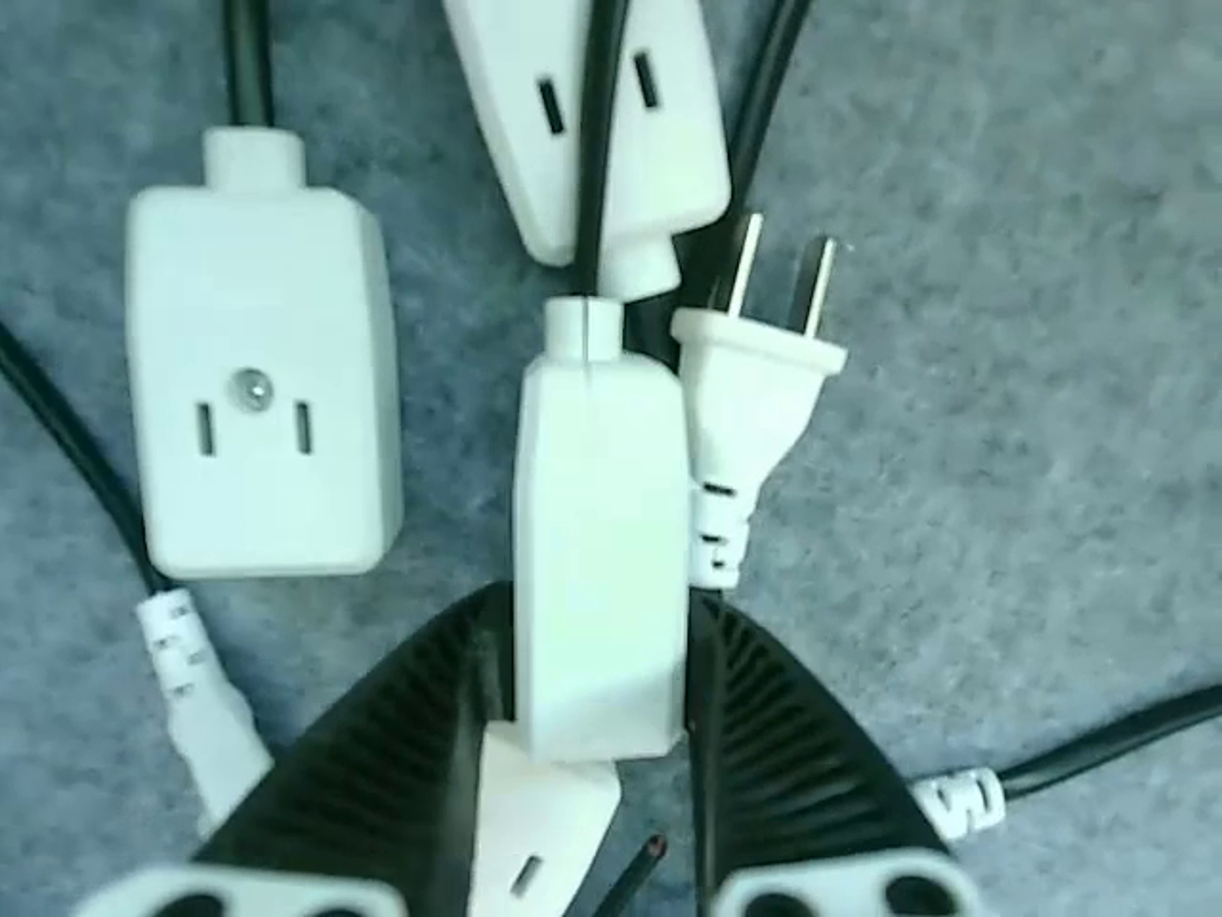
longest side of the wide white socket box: 6 cm
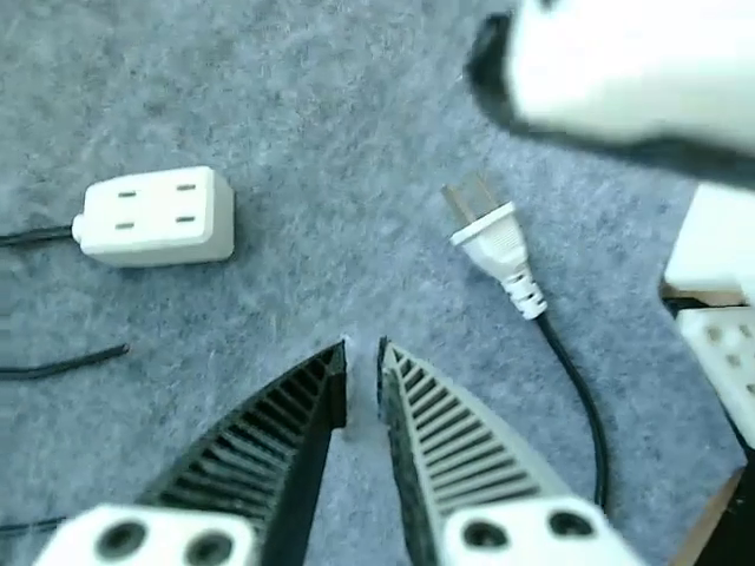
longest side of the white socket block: 6 cm
